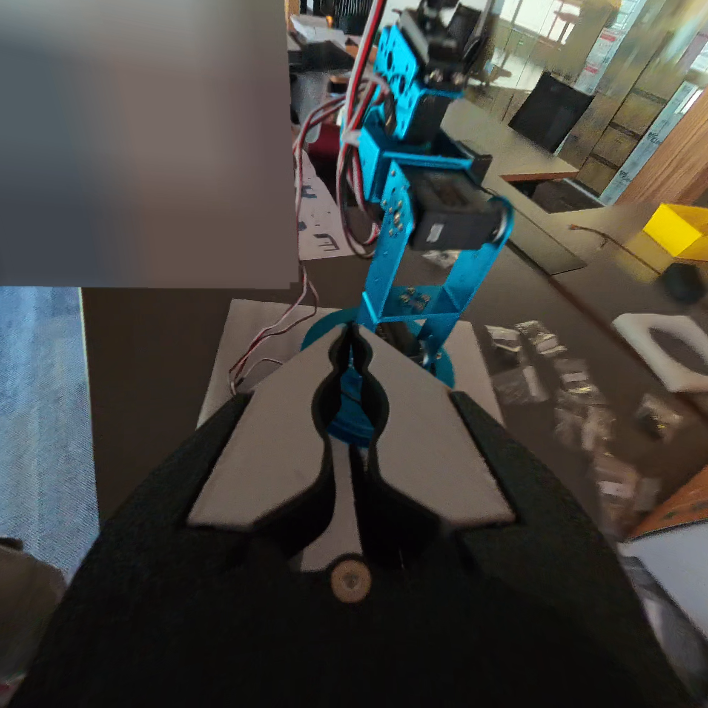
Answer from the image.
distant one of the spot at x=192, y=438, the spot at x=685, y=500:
The spot at x=685, y=500
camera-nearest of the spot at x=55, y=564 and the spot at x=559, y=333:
The spot at x=559, y=333
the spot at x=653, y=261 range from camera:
119.4 cm
